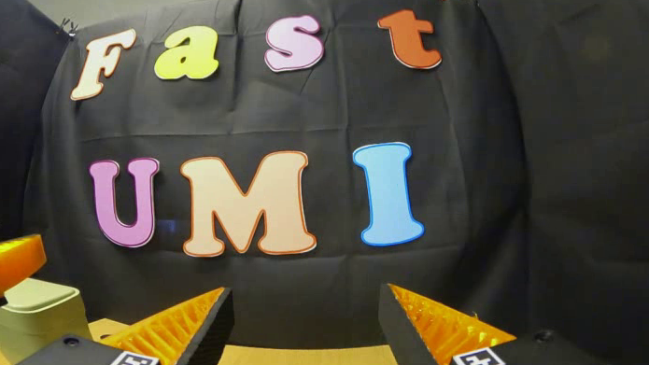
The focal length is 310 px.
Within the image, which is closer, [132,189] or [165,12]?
[132,189]

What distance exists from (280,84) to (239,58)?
0.627 feet

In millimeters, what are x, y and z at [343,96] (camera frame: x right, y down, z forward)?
(57, -284, 834)

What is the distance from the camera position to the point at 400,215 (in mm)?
766

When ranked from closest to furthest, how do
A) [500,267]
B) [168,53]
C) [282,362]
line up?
[282,362] < [500,267] < [168,53]

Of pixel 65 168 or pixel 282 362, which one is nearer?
pixel 282 362

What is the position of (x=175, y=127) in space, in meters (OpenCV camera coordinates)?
(-0.456, -0.183, 0.809)

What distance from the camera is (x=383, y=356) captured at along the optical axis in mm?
671

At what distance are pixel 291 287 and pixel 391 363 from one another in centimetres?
36.3

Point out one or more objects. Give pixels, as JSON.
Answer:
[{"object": "pale cream garbage bin", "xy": [33, 322]}]

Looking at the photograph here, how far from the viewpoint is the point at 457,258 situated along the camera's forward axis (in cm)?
74.6

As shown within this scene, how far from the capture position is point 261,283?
75.2cm

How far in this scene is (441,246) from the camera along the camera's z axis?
0.752 meters

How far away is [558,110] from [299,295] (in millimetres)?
947

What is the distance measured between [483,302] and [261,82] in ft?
3.339

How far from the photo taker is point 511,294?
72.5cm

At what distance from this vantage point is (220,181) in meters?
0.789

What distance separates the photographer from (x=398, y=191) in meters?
0.777
